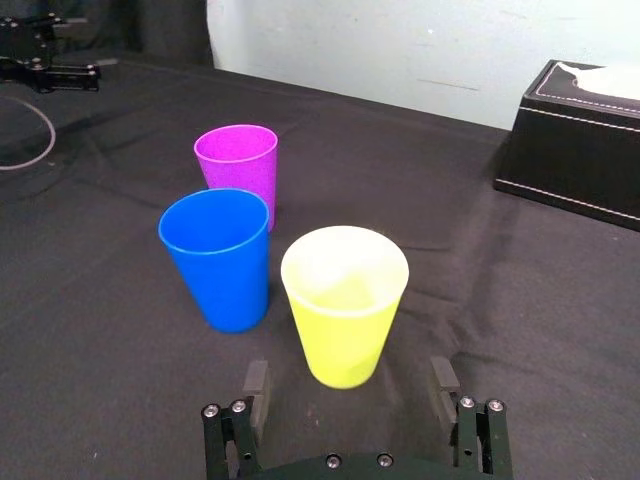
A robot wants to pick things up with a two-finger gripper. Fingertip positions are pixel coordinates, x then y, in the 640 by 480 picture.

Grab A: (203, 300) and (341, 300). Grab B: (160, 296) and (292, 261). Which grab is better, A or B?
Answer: B

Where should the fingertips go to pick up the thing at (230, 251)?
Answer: [[154, 270], [289, 239]]

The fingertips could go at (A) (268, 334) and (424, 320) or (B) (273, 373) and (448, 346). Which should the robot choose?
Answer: A

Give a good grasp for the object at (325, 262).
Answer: [[265, 300], [421, 307]]

